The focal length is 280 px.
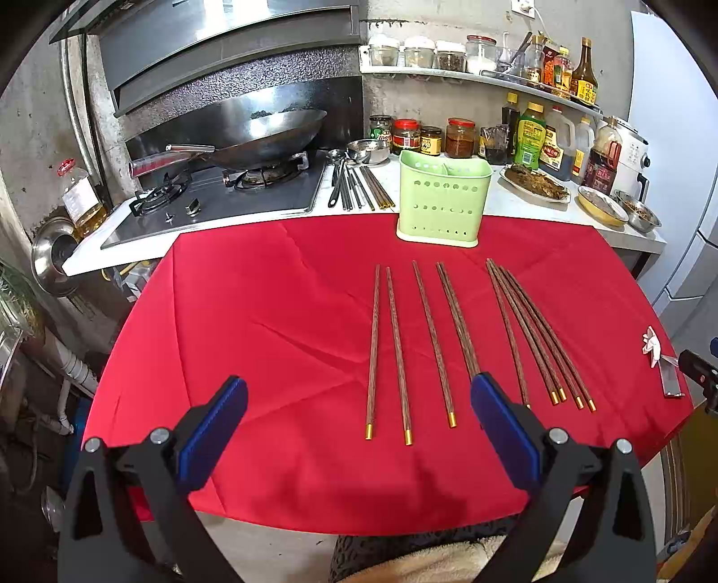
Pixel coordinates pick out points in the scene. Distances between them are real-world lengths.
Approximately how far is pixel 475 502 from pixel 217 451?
9.33 inches

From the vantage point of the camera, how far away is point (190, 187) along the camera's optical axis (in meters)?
0.713

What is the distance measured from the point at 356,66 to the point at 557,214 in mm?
687

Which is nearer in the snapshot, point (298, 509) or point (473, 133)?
point (298, 509)

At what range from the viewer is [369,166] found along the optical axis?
2.270 feet

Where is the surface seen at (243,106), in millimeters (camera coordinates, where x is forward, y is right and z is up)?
(665, -365, 625)

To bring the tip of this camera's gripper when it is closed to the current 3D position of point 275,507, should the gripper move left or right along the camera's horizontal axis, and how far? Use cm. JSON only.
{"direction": "left", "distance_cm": 7.8}

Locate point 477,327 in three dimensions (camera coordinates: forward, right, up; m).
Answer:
(0.326, 0.151, -0.031)

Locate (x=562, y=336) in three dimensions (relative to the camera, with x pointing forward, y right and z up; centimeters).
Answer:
(30.4, 28.2, -4.6)

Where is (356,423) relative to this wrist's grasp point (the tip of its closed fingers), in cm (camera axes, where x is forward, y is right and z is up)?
(12.8, -0.1, -8.6)

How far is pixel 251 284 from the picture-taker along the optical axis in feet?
1.305

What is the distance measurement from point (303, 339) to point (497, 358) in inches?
9.25

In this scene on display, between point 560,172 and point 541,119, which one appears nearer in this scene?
point 541,119

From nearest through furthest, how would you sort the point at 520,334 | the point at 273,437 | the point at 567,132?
1. the point at 273,437
2. the point at 520,334
3. the point at 567,132

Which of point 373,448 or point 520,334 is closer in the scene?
point 373,448

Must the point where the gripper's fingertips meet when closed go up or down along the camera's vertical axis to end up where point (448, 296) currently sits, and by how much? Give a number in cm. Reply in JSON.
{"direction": "up", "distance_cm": 4.3}

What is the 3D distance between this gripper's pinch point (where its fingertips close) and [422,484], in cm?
16.7

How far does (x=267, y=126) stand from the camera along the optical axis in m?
0.675

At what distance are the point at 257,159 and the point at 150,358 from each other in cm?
45.9

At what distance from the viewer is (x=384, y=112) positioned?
0.706 m

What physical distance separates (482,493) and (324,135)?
93.9 centimetres

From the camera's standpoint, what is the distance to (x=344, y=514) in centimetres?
19.6

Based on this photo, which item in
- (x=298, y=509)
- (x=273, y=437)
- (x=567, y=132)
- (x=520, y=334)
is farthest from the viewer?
(x=567, y=132)

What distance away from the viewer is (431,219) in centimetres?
41.1

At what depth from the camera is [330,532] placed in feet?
0.603

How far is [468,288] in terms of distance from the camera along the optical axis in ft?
1.216

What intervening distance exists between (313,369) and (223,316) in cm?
16.2
